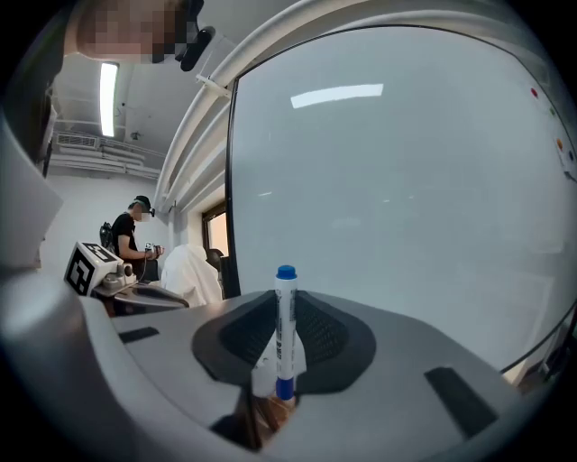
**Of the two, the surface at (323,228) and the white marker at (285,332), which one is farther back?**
The surface at (323,228) is further.

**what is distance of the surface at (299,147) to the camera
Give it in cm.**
20.1 centimeters from the camera.

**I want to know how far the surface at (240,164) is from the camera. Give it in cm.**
Estimated at 26.2 centimeters.

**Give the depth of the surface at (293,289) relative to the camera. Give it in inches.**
I'd estimate 4.1 inches.

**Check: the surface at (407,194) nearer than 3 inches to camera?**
nope

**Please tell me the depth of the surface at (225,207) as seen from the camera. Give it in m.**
Roughly 0.278 meters.

